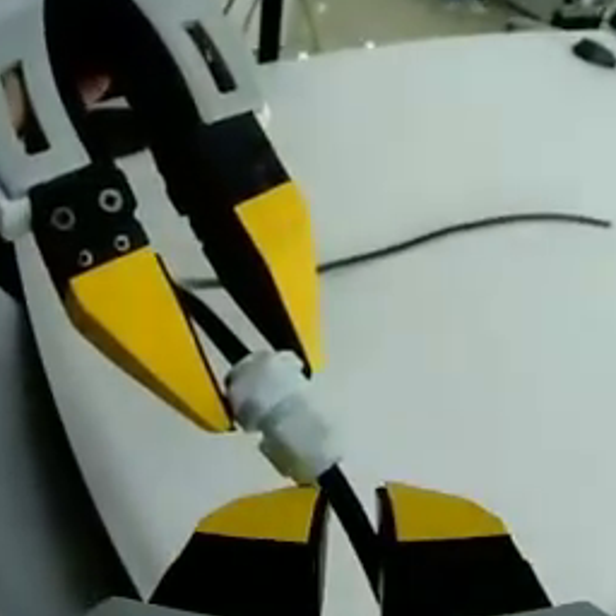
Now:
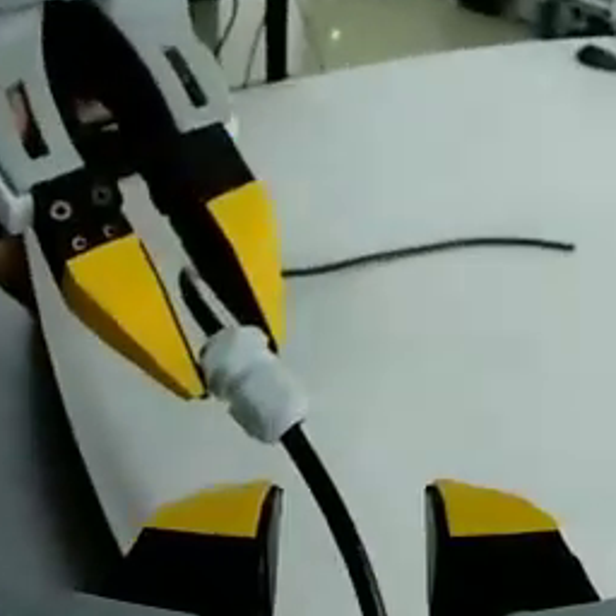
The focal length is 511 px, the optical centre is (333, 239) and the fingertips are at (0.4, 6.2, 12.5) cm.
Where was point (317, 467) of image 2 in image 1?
[346, 491]
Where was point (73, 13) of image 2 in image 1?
out of view
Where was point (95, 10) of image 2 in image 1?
out of view
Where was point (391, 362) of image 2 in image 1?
[384, 360]
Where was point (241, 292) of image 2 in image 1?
[274, 311]
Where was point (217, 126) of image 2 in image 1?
[248, 116]
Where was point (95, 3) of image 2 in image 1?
out of view
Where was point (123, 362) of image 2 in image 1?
[135, 385]
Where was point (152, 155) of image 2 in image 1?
[171, 148]
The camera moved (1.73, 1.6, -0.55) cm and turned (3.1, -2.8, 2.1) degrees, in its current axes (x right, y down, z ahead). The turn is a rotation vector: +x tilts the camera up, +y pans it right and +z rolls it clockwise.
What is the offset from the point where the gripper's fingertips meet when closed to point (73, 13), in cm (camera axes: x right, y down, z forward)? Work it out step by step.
Same point in image 1: out of view, so can't triangulate
Depth by eye ≈ 14.3 cm
Right of the camera ≈ -8.7 cm
Down from the camera ≈ -7.6 cm
Offset = (right, down, depth) - fingertips = (-8.7, -7.6, 14.3) - (0.4, 6.2, 12.5) = (-9.1, -13.8, 1.8) cm
Is that point where the fingertips would close? no
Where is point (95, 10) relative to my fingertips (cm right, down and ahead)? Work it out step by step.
Same point in image 1: out of view, so can't triangulate
Depth by eye ≈ 14.1 cm
Right of the camera ≈ -7.8 cm
Down from the camera ≈ -7.5 cm
Offset = (right, down, depth) - fingertips = (-7.8, -7.5, 14.1) - (0.4, 6.2, 12.5) = (-8.2, -13.7, 1.6) cm
Is that point where the fingertips would close? no
